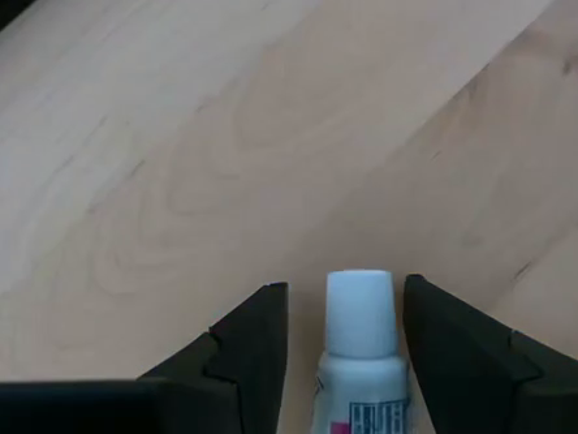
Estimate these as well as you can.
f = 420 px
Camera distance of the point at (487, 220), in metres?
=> 0.110
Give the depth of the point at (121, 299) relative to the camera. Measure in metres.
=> 0.119
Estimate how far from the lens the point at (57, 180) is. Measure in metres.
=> 0.126
